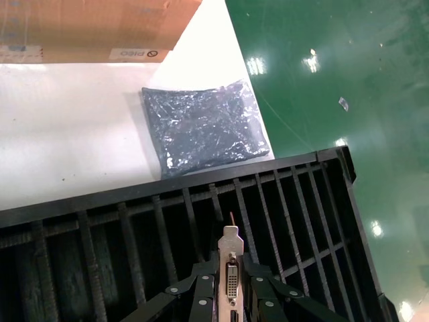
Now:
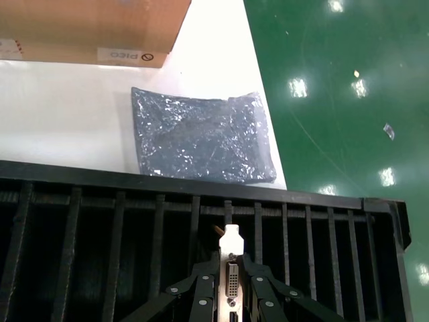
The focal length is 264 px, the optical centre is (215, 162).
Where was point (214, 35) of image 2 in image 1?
[202, 29]
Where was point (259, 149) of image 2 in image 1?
[253, 129]
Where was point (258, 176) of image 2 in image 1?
[255, 152]
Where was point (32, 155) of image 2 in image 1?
[64, 152]
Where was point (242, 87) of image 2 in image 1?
[231, 76]
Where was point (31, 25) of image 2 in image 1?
[59, 33]
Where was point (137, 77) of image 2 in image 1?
[141, 73]
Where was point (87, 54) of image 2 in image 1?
[100, 55]
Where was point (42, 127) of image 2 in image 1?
[68, 126]
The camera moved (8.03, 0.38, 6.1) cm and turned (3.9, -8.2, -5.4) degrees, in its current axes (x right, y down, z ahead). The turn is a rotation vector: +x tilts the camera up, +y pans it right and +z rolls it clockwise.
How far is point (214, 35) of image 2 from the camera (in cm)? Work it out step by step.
Same point in image 1: (202, 29)
Lens distortion: small
Without the rotation = (202, 29) rotated by (-3.9, 8.2, 5.4) degrees = (251, 51)
Disparity in x = 251 - 214 = 37 px
Pixels from centre = 251 - 215 = 36 px
Depth = (focal length × move right - pixels from centre × move ahead) / disparity = (264 × 8.03 - 36 × 6.1) / 37 = (2119.92 - 219.6) / 37 = 1900.32 / 37 = 51.4 cm
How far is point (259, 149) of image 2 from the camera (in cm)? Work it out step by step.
Same point in image 1: (253, 129)
Lens distortion: small
Without the rotation = (253, 129) rotated by (-3.9, 8.2, 5.4) degrees = (294, 152)
Disparity in x = 294 - 259 = 35 px
Pixels from centre = 294 - 215 = 79 px
Depth = (focal length × move right - pixels from centre × move ahead) / disparity = (264 × 8.03 - 79 × 6.1) / 35 = (2119.92 - 481.9) / 35 = 1638.02 / 35 = 46.8 cm
